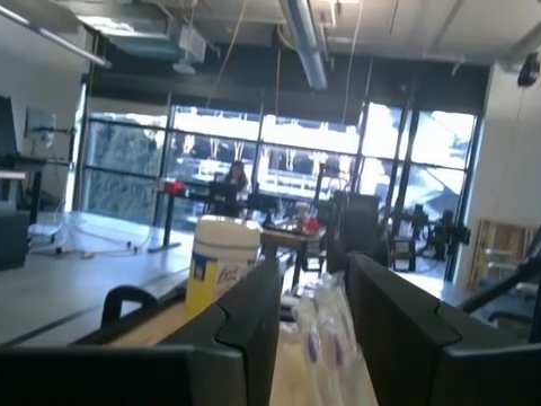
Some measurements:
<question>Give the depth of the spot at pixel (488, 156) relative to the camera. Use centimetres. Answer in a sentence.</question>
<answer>Along the camera's viewing axis, the spot at pixel (488, 156) is 427.1 centimetres out.</answer>
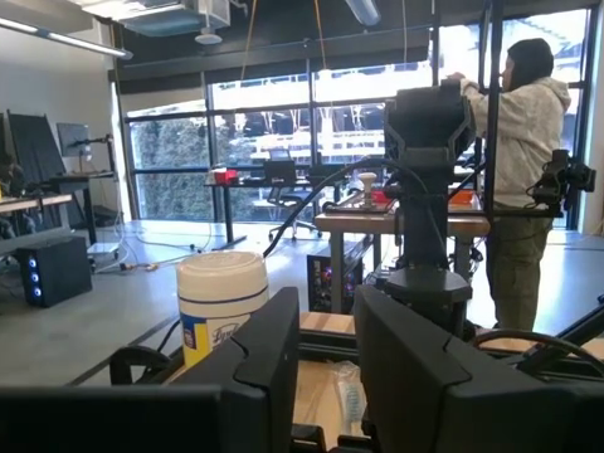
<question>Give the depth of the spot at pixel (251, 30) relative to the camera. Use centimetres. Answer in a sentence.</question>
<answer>Along the camera's viewing axis, the spot at pixel (251, 30) is 487.6 centimetres out.</answer>
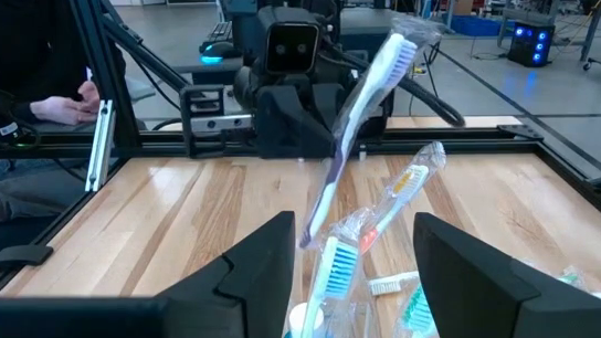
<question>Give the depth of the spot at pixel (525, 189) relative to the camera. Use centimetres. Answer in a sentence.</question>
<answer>Along the camera's viewing axis, the spot at pixel (525, 189) is 51.1 centimetres out.</answer>
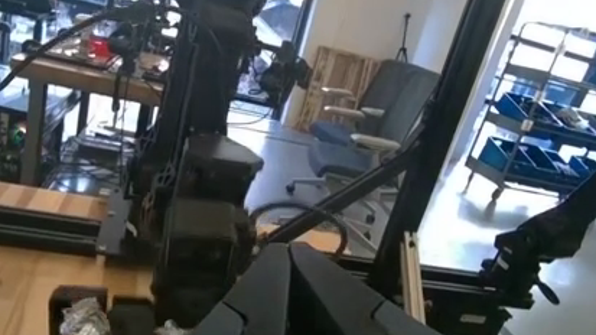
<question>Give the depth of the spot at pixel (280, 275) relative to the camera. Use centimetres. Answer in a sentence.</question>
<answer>Along the camera's viewing axis, the spot at pixel (280, 275) is 8.6 centimetres out.</answer>
